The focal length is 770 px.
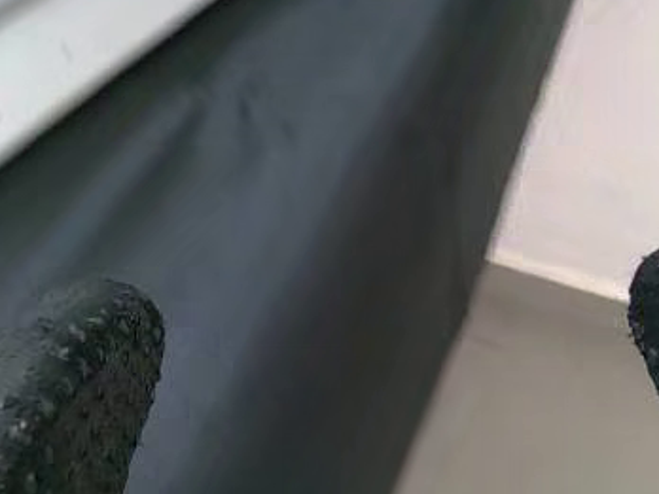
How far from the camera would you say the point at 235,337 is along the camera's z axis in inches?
7.31

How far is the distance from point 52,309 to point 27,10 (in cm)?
17.3

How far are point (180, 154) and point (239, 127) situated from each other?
2.0cm

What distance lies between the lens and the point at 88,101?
258 millimetres

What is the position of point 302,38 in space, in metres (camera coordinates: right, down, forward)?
(-0.009, -0.072, 0.262)

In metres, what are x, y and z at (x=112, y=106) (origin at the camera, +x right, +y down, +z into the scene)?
(-0.072, -0.047, 0.254)

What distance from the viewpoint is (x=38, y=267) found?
0.213 metres

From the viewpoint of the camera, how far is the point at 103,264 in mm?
209

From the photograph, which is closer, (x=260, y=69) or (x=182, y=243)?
(x=182, y=243)

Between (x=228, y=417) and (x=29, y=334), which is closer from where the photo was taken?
(x=29, y=334)

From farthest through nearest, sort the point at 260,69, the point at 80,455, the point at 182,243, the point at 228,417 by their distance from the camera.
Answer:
1. the point at 260,69
2. the point at 182,243
3. the point at 228,417
4. the point at 80,455

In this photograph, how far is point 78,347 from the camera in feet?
0.255

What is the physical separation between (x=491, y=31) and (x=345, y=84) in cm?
6.1

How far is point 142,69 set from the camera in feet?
0.870

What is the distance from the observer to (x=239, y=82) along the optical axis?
0.825 feet

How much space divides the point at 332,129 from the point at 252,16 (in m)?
0.073

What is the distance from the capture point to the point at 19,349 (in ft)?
0.246

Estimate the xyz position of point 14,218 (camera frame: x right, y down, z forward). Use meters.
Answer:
(-0.093, -0.009, 0.227)

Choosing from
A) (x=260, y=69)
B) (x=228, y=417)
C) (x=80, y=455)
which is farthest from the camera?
(x=260, y=69)

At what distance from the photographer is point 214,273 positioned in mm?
200

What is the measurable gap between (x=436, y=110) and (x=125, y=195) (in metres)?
0.098

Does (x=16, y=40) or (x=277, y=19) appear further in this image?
(x=277, y=19)

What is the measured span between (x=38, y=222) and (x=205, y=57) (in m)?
0.082
